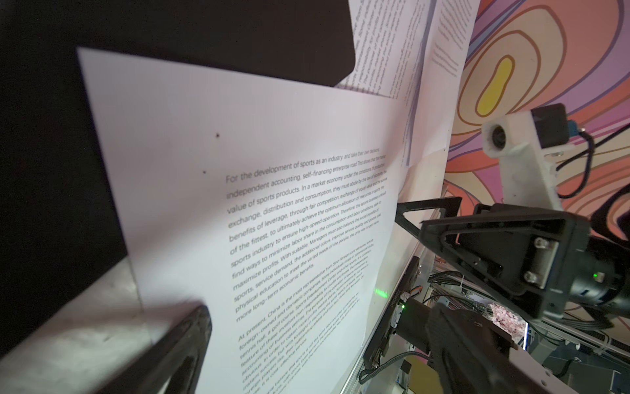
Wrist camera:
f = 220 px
Relative to the gripper's fingertips, the page at (252, 167) is positioned 1 inch left, 2 inches up and 1 inch forward.
